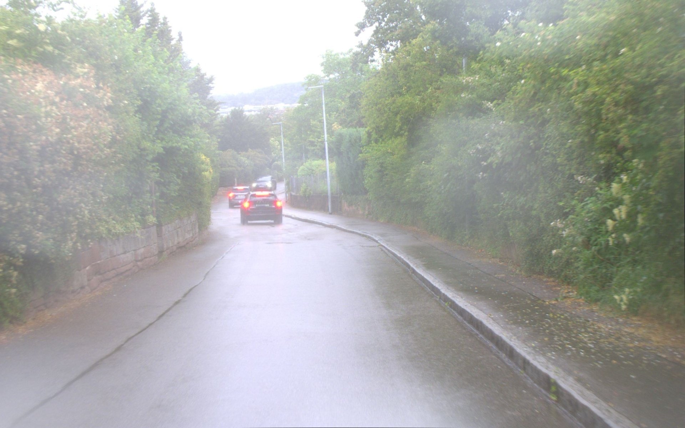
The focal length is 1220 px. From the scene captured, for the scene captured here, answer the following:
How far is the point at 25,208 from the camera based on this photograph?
41.4 ft

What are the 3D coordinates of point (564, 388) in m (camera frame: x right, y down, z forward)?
(1.65, 1.30, 8.95)

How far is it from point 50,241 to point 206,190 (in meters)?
19.1

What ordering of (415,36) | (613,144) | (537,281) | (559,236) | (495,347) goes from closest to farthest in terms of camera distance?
(613,144) → (495,347) → (559,236) → (537,281) → (415,36)

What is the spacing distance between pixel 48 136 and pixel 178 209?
51.2 feet

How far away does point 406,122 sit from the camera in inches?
1410

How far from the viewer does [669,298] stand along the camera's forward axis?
11235mm

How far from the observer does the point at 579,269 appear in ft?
53.0

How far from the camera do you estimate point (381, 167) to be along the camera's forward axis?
42.6 metres

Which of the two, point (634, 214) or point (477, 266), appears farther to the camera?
point (477, 266)

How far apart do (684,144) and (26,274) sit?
7.89 metres

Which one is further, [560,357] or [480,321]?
[480,321]

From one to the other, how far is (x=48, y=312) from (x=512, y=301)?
5.93 metres

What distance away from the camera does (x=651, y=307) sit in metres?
11.4

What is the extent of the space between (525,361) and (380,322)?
459 centimetres

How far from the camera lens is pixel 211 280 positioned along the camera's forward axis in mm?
22617

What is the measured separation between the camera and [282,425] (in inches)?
334

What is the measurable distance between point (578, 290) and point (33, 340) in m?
7.21

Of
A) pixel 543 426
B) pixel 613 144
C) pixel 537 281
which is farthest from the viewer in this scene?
pixel 537 281

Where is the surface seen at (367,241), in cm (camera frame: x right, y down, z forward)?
(86, 100, 3885)

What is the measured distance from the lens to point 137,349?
12696 mm

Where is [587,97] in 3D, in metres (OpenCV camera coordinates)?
(1.99, -0.90, 9.87)

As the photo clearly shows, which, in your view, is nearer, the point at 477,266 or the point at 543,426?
the point at 543,426
